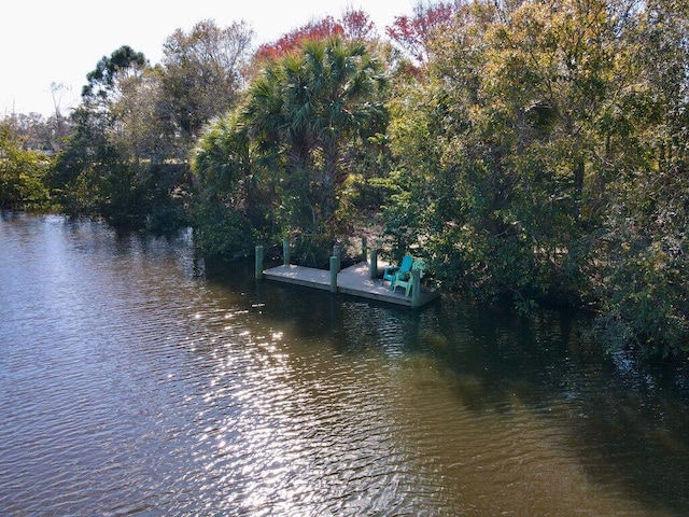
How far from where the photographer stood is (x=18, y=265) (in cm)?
2009

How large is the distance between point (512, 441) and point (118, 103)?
29123mm

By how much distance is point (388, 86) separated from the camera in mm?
18484

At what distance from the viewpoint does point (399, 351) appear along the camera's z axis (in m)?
12.1

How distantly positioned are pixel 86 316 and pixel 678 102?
14181mm

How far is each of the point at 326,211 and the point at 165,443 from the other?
11.6 metres

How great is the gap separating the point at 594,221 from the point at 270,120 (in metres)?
10.9

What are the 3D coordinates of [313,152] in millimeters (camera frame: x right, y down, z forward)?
(-1083, -3742, 19422)

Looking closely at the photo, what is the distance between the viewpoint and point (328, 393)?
10102 mm

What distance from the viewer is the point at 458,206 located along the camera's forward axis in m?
14.3

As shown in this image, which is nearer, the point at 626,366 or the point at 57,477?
the point at 57,477

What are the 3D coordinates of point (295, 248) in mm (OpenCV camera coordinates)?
(-1740, -363, 19547)

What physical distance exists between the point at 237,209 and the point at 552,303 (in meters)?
12.1

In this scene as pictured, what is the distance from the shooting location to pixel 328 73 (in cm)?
1750

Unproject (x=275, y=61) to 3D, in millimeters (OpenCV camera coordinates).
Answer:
(-2425, -6861, 19219)

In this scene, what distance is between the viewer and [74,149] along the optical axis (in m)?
31.2

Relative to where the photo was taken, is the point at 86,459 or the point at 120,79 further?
the point at 120,79

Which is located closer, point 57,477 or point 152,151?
point 57,477

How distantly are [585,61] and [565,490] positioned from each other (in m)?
8.21

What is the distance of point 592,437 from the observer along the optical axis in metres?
8.52

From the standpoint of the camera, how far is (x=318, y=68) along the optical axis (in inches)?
693

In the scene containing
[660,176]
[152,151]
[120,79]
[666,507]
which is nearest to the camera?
[666,507]

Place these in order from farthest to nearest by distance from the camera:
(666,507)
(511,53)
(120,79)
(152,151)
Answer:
1. (120,79)
2. (152,151)
3. (511,53)
4. (666,507)
